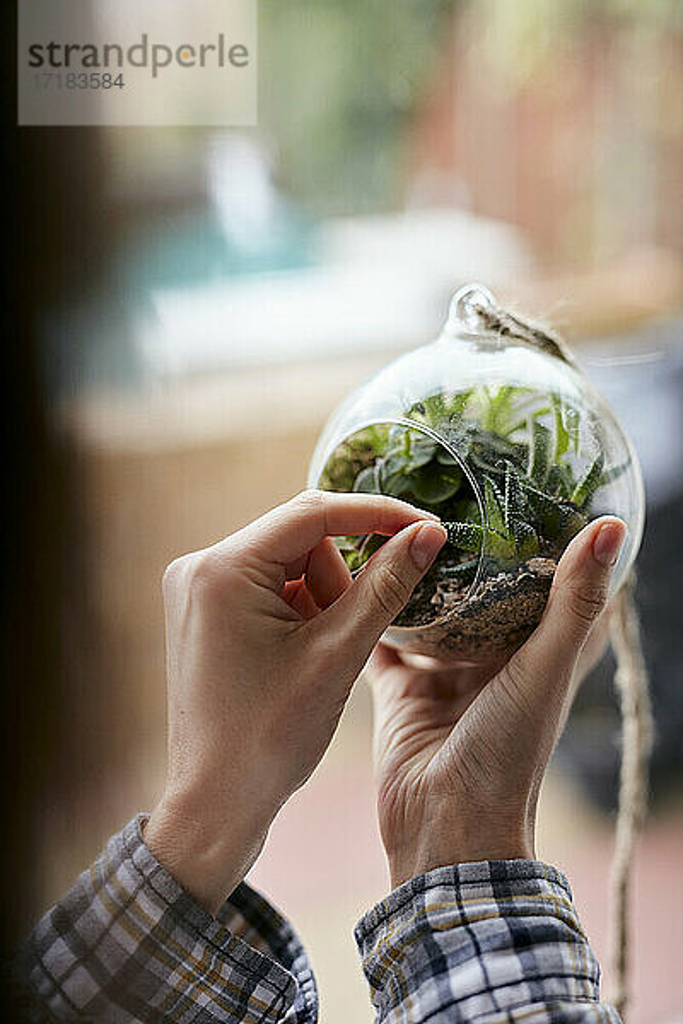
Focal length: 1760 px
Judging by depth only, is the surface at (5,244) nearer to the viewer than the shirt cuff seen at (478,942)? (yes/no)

no

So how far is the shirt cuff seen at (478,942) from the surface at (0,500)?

25.0 centimetres

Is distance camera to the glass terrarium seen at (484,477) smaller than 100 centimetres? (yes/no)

yes

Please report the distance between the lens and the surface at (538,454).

58.1 centimetres

